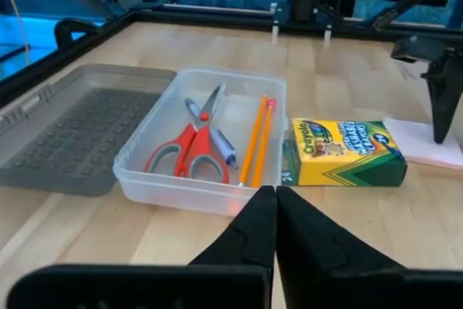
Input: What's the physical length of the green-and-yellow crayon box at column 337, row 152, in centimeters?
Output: Roughly 10.9 centimeters
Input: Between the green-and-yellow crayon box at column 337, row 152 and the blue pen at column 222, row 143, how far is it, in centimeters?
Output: Roughly 10.8 centimeters
